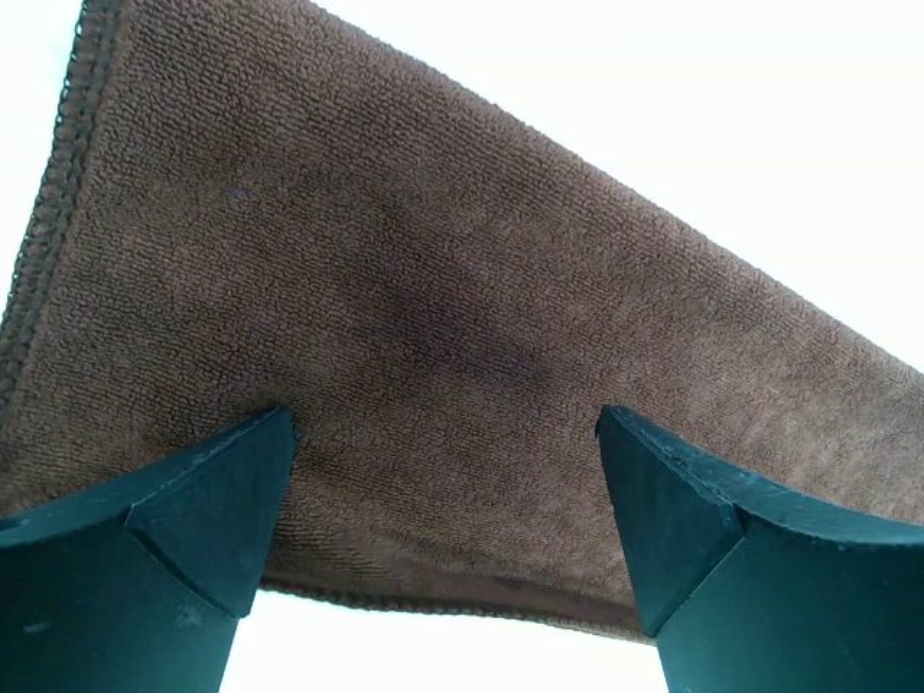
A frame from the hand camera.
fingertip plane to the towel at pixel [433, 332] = 1.5 cm
